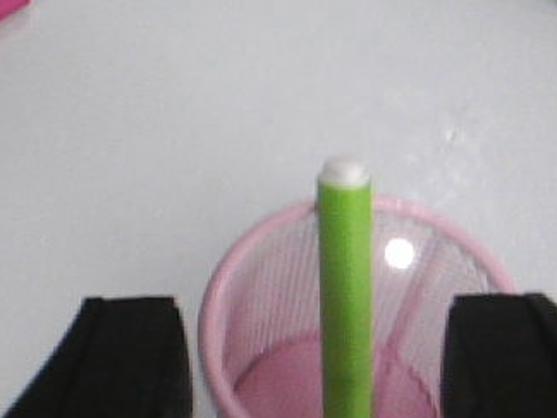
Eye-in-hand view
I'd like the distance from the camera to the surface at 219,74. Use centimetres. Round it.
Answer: 40 cm
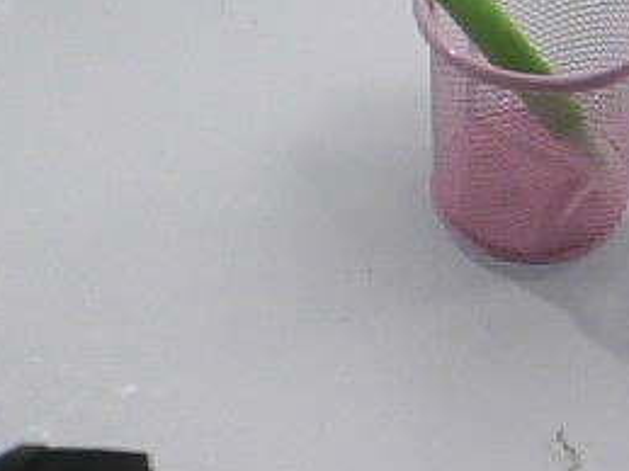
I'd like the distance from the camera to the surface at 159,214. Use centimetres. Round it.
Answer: 49 cm
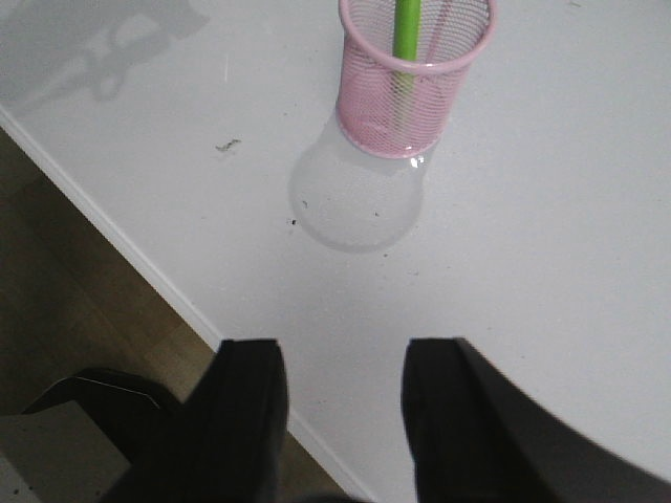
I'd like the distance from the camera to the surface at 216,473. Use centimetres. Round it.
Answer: 8 cm
